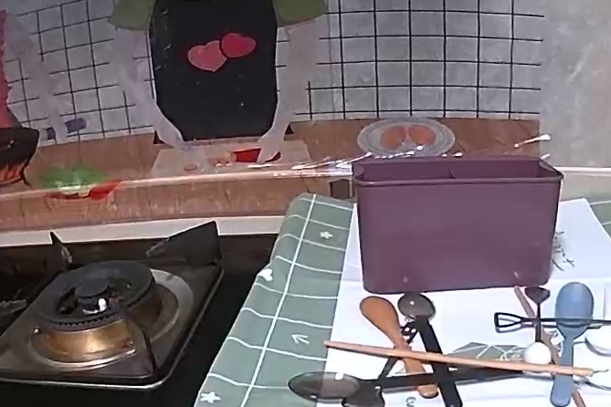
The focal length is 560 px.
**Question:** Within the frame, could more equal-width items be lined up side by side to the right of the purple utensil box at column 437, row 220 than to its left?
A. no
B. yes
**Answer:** A.

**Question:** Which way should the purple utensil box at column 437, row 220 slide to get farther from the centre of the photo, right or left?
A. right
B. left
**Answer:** A.

